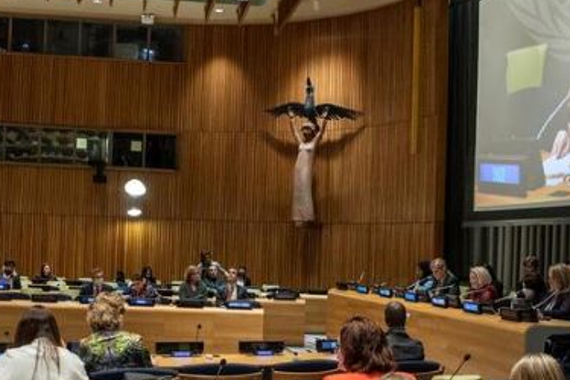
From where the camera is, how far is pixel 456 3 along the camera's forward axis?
1696cm

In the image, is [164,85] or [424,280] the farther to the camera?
[164,85]

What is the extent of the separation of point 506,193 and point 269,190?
8.76 meters

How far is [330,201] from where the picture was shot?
64.0ft

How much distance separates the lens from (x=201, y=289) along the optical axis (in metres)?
13.3

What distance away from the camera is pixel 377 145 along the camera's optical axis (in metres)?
18.4

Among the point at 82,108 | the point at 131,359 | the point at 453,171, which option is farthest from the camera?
the point at 82,108

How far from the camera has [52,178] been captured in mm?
19998

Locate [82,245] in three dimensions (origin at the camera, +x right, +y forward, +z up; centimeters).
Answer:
(-450, 1996, -123)

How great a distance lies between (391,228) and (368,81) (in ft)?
10.5

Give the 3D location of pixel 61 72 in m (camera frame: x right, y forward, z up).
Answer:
(-5.07, 20.22, 2.67)

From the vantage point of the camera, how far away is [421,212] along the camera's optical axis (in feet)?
55.8

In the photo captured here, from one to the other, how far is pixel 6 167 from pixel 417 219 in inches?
361

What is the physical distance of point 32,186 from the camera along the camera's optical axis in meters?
19.9

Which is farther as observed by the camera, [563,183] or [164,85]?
[164,85]

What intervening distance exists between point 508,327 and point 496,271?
6840 millimetres

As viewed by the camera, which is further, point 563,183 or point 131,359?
point 563,183

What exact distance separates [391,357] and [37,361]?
208 cm

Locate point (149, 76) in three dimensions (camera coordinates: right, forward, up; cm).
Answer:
(-309, 2048, 259)

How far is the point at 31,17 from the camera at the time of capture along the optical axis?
2033 cm

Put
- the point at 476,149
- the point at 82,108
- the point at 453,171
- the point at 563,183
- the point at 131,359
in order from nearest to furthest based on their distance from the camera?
the point at 131,359, the point at 563,183, the point at 476,149, the point at 453,171, the point at 82,108

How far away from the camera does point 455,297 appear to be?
1132 centimetres

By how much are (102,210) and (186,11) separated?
15.8 ft
